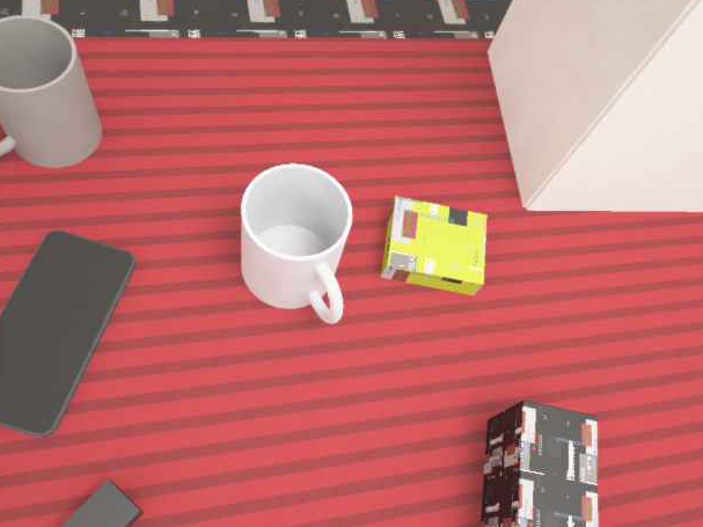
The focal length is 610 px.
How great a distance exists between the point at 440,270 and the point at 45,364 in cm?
32.6

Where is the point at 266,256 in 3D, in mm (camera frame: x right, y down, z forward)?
(-62, -5, 449)

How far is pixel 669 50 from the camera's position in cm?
42.0

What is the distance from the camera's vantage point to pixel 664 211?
644 mm

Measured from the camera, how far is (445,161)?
0.624 m

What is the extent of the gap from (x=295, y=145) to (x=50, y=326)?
0.892 ft

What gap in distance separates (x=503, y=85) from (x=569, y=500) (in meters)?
0.430

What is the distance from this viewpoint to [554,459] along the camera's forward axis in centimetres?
43.3

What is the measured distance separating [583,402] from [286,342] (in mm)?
267

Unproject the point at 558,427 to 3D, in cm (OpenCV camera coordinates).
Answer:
(15.2, 12.1, 44.4)

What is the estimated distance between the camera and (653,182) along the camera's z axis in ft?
1.920

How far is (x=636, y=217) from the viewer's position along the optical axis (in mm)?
634

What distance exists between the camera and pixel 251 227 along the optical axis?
520 mm

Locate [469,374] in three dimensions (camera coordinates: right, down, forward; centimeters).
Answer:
(10.3, 9.7, 53.0)

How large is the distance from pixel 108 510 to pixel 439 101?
1.612 feet

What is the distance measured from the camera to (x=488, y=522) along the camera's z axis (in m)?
0.462

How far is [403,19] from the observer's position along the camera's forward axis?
155.1cm
